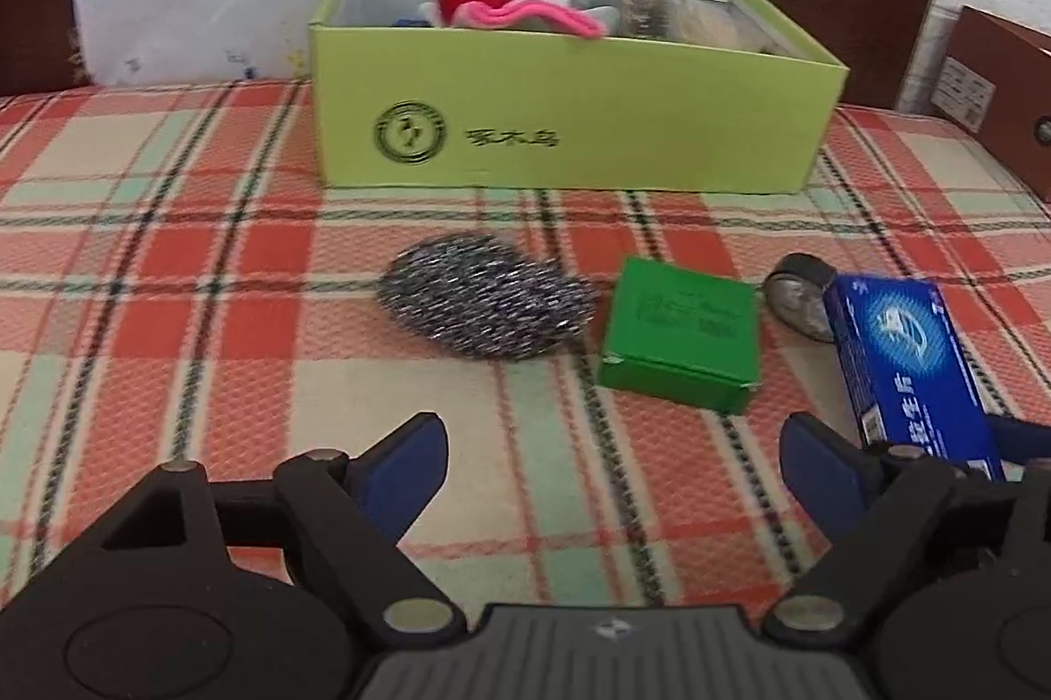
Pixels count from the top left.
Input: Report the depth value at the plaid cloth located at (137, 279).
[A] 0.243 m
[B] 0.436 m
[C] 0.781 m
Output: A
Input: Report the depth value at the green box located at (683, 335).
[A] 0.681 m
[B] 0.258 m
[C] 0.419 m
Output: B
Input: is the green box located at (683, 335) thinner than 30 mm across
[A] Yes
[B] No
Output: B
